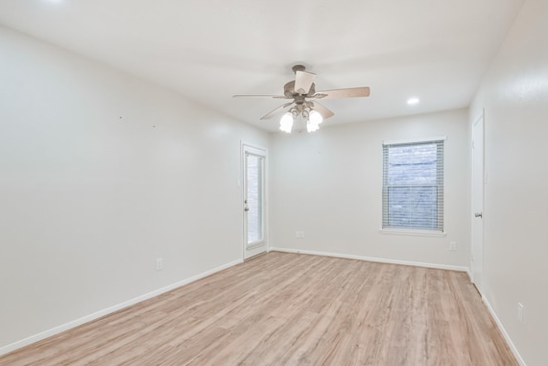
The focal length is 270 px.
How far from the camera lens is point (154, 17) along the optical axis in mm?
2079

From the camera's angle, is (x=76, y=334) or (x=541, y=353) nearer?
(x=541, y=353)

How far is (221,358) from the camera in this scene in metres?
2.01

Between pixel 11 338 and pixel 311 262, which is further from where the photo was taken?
pixel 311 262

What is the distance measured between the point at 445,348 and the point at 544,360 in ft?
2.29

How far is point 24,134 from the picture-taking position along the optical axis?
230 cm

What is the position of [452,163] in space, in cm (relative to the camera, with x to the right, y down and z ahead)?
(279, -30, 422)

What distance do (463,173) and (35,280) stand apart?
5282mm

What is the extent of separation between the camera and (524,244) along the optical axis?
1.79m

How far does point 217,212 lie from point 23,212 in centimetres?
233

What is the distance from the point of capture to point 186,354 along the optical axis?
2.08m

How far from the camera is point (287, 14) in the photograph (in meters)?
2.01

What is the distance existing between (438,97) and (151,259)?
166 inches

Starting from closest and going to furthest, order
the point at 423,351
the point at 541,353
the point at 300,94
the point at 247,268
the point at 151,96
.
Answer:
the point at 541,353, the point at 423,351, the point at 300,94, the point at 151,96, the point at 247,268

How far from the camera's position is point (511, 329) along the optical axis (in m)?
2.04

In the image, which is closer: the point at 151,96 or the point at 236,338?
the point at 236,338

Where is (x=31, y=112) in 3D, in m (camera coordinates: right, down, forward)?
(-2.00, -0.57, 2.35)

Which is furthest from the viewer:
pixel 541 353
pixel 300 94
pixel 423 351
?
pixel 300 94

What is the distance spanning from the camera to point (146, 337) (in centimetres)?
234

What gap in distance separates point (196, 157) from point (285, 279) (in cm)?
214

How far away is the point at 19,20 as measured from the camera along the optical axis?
215 cm

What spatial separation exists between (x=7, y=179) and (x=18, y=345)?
4.26 feet

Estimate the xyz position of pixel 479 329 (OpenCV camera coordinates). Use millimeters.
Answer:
(1811, 1296, 2329)
